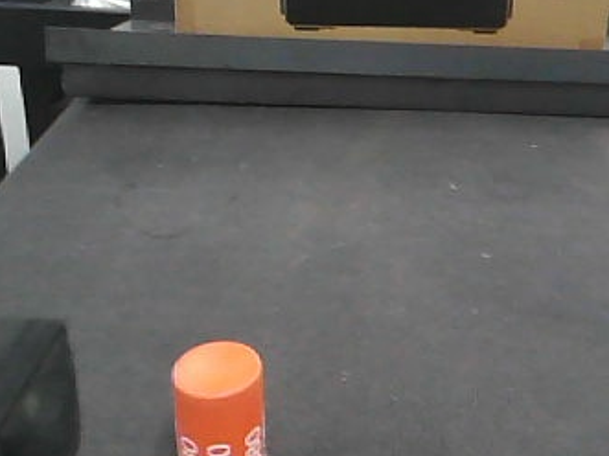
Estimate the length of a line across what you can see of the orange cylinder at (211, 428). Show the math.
Real size ≈ 4.4 cm
Endpoints: (175, 430), (263, 427)
Size in pixels = √((263 - 175)² + (430 - 427)²) = 88 px
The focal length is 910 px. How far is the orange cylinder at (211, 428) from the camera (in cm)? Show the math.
Distance from the camera = focal length × real size / size in pixels = 910 × 4.4 / 88 = 45.5 cm
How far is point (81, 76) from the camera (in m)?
0.97
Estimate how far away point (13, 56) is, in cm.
136.8
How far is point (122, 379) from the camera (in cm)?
58.2
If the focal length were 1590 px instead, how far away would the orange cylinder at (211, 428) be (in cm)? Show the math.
Distance from the camera = focal length × real size / size in pixels = 1590 × 4.4 / 88 = 79.5 cm
